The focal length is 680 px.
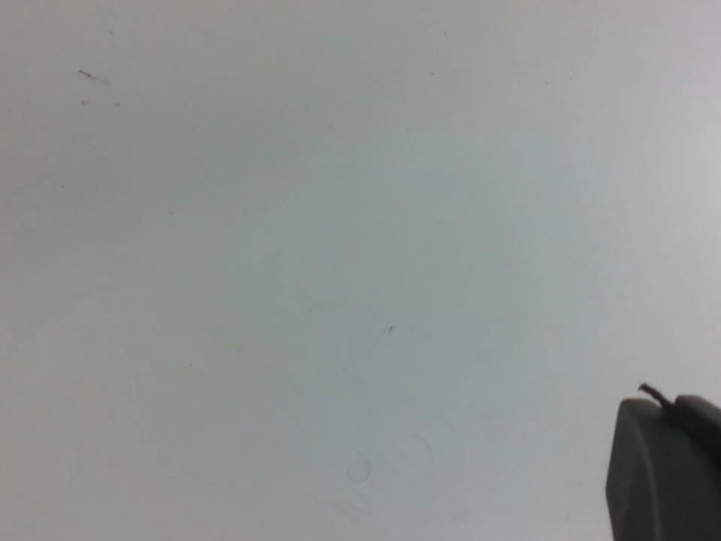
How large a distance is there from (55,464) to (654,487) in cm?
27.2

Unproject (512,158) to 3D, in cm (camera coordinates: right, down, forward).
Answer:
(7.7, -5.6, 33.9)

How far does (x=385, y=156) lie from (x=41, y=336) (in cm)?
17.4

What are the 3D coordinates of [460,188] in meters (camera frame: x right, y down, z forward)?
(0.049, -0.040, 0.333)

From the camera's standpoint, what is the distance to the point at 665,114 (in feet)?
1.158

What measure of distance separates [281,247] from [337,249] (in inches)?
1.03

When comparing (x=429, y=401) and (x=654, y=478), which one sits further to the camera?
(x=429, y=401)

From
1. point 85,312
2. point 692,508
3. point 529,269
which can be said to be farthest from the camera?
point 529,269

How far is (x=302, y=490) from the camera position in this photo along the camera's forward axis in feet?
0.999

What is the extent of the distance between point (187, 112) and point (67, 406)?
141mm

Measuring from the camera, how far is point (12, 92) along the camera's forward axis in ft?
1.034

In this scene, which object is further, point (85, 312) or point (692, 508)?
point (85, 312)

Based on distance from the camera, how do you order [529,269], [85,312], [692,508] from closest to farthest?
[692,508], [85,312], [529,269]

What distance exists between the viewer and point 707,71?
0.360 m

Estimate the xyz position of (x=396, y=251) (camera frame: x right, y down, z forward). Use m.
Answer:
(0.017, -0.009, 0.325)

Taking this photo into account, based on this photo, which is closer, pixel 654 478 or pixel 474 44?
pixel 654 478

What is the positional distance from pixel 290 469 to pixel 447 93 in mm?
196

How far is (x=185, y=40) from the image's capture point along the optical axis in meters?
0.328

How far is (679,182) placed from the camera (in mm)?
348

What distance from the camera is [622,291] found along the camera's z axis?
336 millimetres

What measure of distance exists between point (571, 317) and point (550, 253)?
1.31 inches

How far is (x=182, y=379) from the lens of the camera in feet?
1.003

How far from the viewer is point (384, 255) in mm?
324
